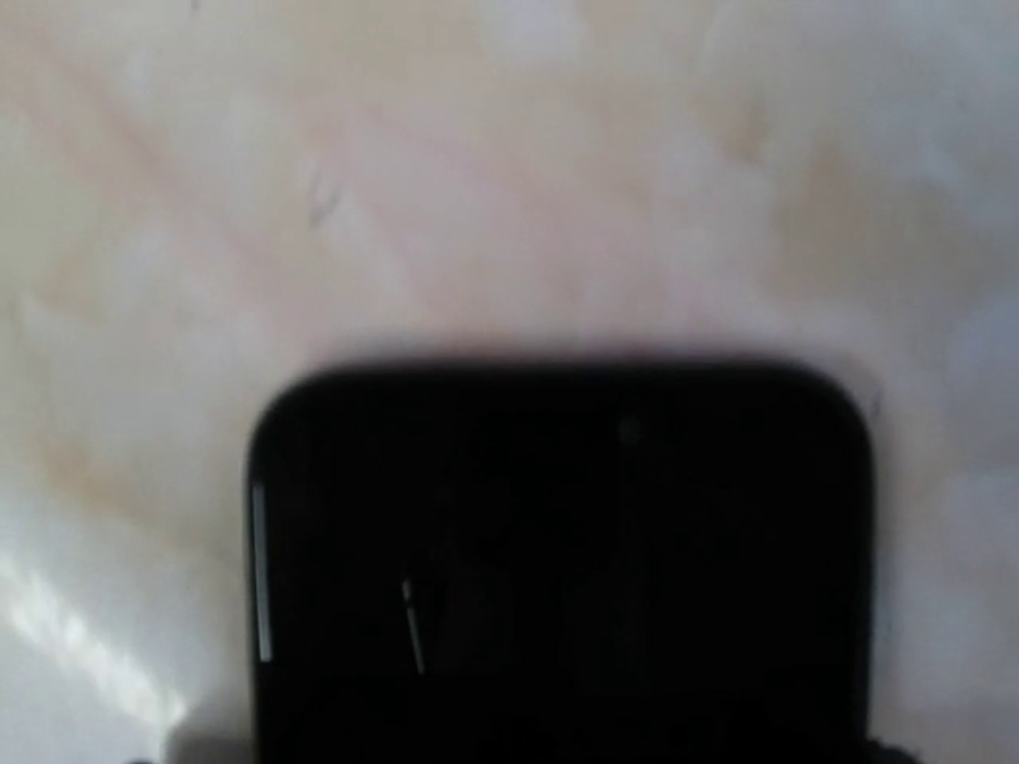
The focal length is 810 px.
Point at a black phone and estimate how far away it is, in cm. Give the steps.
Position in the image: (558, 557)
Edge pixels: (249, 561), (873, 561)
Apparent size = 873 - 249 = 624 px
Real size ≈ 7.3 cm
Distance from the camera = focal length · real size / apparent size = 810 · 7.3 / 624 = 9.5 cm
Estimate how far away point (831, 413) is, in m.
0.091
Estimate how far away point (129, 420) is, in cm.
9.4
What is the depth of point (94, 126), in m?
0.096
